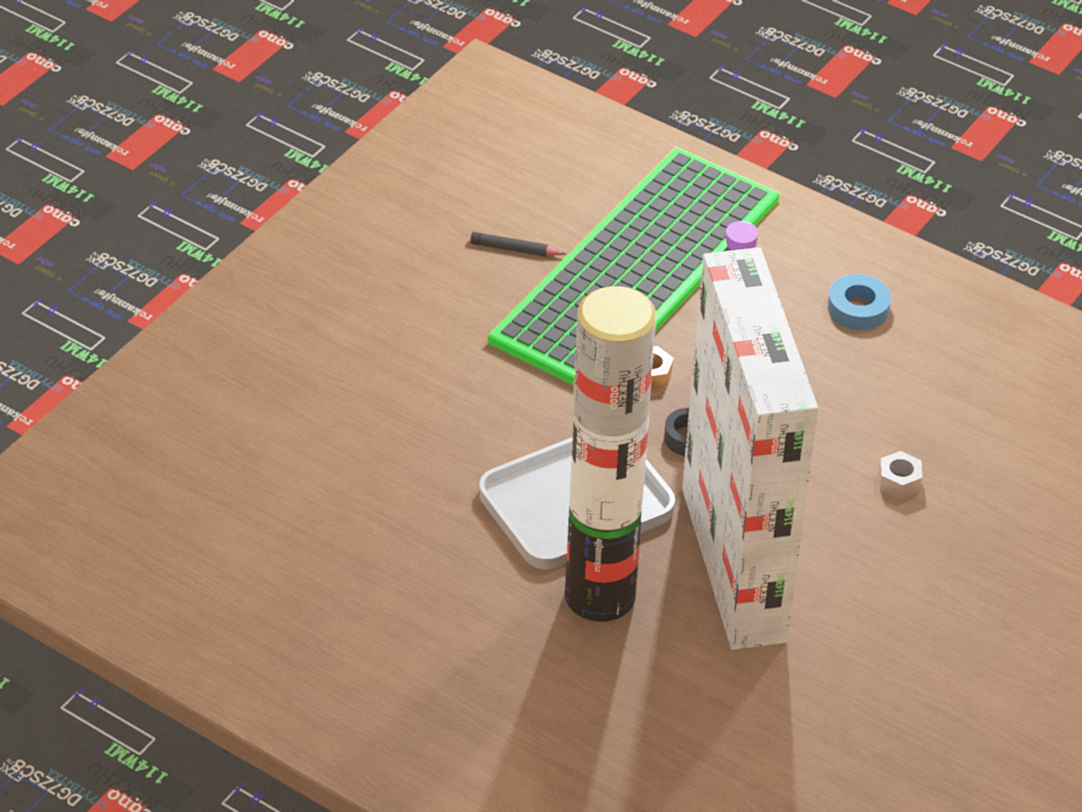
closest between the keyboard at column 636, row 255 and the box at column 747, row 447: The box.
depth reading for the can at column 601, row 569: 2.7 metres.
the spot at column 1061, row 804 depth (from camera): 2.6 metres.
